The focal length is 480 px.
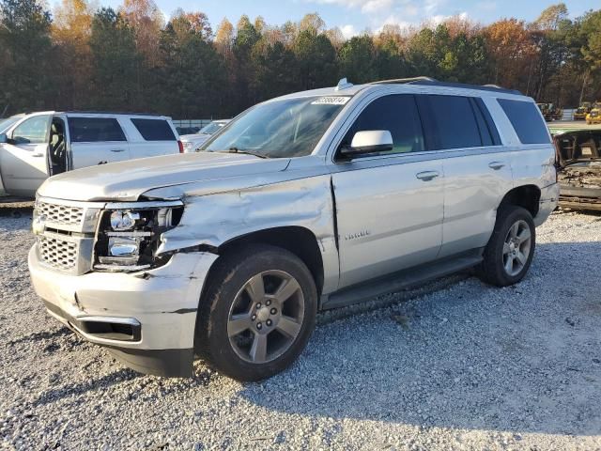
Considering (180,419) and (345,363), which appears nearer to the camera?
(180,419)

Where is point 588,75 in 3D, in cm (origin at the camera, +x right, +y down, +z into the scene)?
(4827, -2512, 7969)

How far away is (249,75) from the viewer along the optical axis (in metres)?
57.4

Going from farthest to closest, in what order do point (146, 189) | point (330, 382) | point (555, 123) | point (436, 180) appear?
point (555, 123) > point (436, 180) > point (330, 382) > point (146, 189)

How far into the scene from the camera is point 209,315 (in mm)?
2820

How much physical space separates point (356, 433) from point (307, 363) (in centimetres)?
82

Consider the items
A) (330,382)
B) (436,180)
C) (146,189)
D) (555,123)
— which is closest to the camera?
(146,189)

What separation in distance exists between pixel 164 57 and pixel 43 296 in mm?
52191

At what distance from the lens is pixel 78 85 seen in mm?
47906

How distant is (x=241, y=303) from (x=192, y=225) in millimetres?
687

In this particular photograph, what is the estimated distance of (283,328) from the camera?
10.6 ft

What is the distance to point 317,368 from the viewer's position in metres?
3.35

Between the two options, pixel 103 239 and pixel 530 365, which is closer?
pixel 103 239

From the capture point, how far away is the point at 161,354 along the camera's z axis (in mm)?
2729

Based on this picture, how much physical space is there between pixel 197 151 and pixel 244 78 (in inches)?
2242

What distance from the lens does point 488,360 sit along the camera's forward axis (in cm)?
347

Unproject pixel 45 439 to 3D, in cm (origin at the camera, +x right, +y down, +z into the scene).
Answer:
(-138, 116, 257)

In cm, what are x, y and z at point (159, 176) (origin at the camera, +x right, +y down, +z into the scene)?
(-84, -29, 281)

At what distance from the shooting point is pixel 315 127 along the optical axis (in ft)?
12.0

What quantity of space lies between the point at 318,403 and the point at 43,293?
73.8 inches

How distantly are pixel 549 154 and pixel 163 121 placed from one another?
25.9 ft

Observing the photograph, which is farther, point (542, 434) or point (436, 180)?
point (436, 180)

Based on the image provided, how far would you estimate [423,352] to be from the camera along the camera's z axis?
3598 mm
